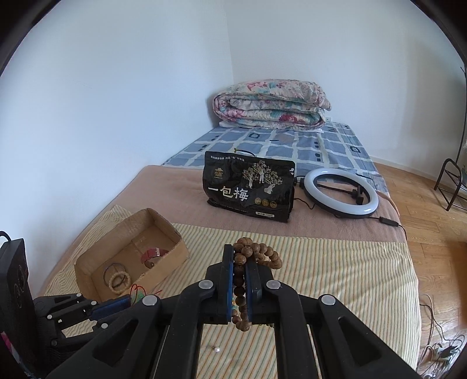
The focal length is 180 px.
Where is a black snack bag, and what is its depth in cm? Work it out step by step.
Pixel: (250, 186)
Endpoints: (244, 214), (252, 156)
Size in the image = sqrt((252 - 244)^2 + (214 - 156)^2) = 59 px
True size ≈ 14.7 cm
Depth = focal length * true size / size in the image = 180 * 14.7 / 59 = 44.8 cm
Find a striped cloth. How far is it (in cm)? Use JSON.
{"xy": [372, 277], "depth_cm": 26.8}
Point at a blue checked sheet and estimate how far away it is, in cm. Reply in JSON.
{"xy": [336, 147], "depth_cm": 81.4}
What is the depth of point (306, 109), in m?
0.902
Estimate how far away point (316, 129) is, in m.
0.993
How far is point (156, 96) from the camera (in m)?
0.669
